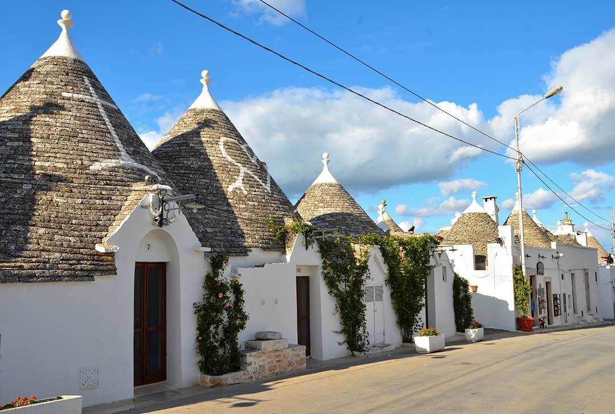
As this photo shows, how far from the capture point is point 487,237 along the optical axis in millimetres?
28344

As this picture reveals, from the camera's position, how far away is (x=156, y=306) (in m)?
11.5

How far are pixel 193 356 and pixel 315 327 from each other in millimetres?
4667

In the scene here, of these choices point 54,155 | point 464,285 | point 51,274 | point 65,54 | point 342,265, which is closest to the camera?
point 51,274

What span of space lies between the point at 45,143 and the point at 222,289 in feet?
15.7

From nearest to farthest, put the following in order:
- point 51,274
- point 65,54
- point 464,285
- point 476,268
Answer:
point 51,274
point 65,54
point 464,285
point 476,268

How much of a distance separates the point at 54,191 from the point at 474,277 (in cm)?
2103

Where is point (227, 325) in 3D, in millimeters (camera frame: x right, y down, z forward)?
(-1817, 2690, 12219)

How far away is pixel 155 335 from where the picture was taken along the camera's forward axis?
11.4 meters

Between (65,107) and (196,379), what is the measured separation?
665 cm

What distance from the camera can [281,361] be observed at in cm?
1258

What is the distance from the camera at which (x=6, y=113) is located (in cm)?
1165

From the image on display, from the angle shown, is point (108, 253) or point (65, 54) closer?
point (108, 253)

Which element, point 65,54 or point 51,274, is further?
point 65,54

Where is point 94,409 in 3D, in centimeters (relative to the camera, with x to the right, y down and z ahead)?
(-366, 348, 923)

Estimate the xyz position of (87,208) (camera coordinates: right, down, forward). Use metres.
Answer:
(-4.29, 0.02, 10.52)

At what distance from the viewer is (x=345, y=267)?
15.9 meters

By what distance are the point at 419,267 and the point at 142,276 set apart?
10.4 meters

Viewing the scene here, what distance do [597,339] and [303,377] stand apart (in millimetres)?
12909

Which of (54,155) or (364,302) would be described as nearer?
(54,155)

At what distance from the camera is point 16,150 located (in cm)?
1068

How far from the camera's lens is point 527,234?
3159cm

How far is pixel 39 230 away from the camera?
31.6ft
